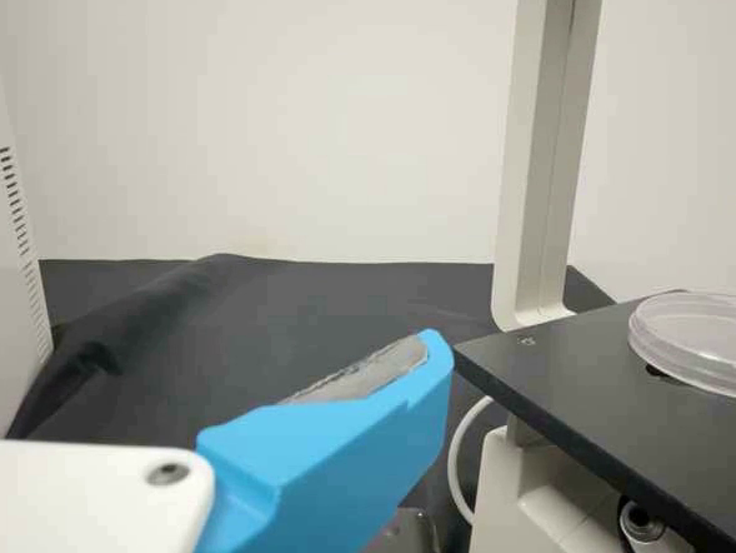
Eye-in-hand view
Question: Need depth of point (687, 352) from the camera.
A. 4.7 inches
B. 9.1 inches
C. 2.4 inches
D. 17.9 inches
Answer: B.

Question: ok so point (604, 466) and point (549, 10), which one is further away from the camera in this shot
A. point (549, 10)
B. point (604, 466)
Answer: A.

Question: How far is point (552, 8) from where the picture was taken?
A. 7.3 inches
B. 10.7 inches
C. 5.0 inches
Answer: B.

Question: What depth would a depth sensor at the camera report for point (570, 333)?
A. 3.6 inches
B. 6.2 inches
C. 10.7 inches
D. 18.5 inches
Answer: C.

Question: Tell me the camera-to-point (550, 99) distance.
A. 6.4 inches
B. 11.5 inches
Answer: B.

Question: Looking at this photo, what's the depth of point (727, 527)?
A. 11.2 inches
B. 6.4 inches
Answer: B.

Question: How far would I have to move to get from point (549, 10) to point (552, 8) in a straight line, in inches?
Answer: 0.1 inches

